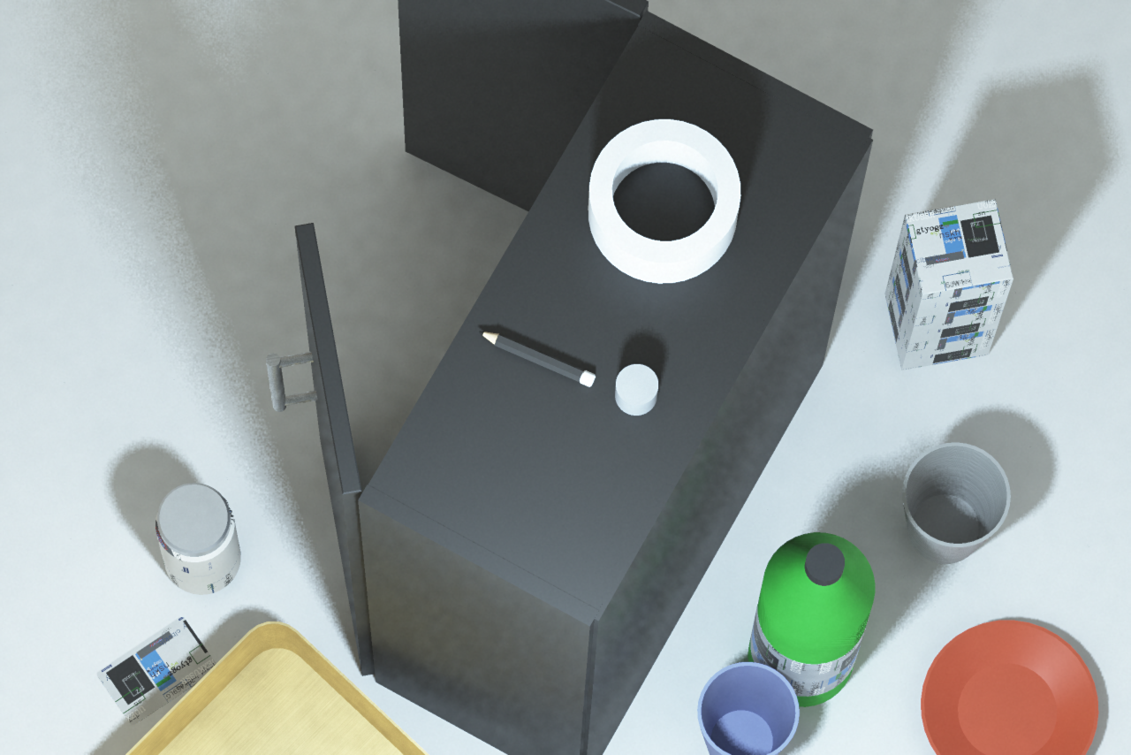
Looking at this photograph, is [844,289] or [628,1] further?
[844,289]

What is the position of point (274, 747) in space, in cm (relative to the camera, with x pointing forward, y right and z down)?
(412.6, -23.8, 30.3)

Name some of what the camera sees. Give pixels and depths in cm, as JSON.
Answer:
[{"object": "cup", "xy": [747, 711], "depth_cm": 413.9}]

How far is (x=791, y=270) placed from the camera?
3.642m

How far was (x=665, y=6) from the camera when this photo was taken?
431.6cm

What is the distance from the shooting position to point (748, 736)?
4133 millimetres

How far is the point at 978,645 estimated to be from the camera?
414.7 centimetres

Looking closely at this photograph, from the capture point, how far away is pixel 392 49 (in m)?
4.301

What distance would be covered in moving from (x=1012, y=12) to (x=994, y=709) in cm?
61.1

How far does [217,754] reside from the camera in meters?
4.124

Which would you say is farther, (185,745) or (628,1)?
(185,745)

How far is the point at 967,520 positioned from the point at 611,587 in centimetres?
68.4

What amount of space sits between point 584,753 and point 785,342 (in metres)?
0.399

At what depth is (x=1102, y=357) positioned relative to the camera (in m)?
4.233

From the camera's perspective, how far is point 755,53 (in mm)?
4305

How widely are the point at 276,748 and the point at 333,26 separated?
631mm

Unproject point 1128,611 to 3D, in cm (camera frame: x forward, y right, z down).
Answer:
(417.2, 46.6, 19.3)
